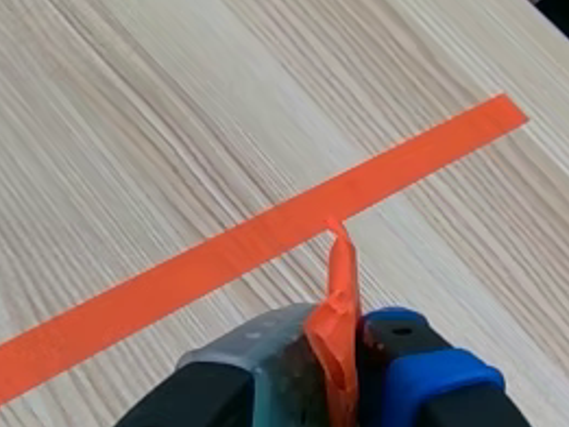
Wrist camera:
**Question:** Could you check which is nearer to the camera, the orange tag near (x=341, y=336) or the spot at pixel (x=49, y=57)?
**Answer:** orange tag near (x=341, y=336)

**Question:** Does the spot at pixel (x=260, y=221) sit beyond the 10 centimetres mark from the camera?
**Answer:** Yes.

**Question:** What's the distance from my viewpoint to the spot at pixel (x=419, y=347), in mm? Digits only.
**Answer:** 110

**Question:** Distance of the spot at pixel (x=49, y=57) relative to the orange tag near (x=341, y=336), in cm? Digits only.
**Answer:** 30.0

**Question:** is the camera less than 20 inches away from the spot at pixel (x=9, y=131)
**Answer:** Yes.

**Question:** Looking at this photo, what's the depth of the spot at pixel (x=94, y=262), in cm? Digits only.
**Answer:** 33.2

